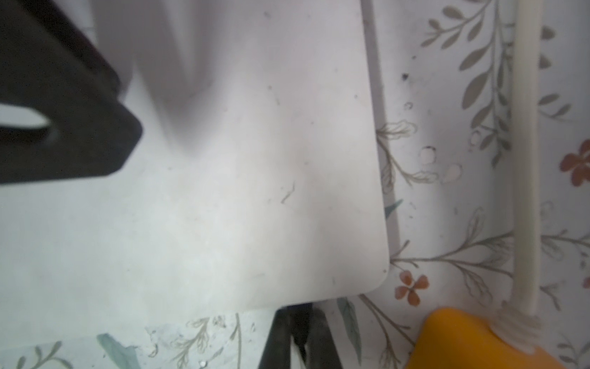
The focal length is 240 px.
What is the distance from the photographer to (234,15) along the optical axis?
0.250 ft

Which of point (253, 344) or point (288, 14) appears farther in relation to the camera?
point (253, 344)

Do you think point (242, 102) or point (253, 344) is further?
point (253, 344)

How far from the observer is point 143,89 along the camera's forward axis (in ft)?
0.259

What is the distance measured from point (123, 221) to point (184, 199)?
2.3 centimetres

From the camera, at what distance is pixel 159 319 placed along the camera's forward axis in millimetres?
89

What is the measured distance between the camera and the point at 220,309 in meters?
0.088

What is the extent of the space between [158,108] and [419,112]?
92 mm

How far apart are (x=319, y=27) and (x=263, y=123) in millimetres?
33

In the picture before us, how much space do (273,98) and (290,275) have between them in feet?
0.190

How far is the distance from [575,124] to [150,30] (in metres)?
0.154

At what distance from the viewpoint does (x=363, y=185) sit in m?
0.083

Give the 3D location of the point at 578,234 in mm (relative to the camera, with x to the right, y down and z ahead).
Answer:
(112, 19, 91)

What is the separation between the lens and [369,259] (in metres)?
0.085

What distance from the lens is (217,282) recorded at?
0.087 m

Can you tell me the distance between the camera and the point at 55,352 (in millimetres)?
103

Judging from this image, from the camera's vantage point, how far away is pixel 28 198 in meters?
0.083

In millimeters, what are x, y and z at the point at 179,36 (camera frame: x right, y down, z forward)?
(-36, -44, 77)

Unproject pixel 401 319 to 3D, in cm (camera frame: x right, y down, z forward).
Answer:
(4.5, 5.3, 9.8)

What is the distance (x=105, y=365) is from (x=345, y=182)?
125mm
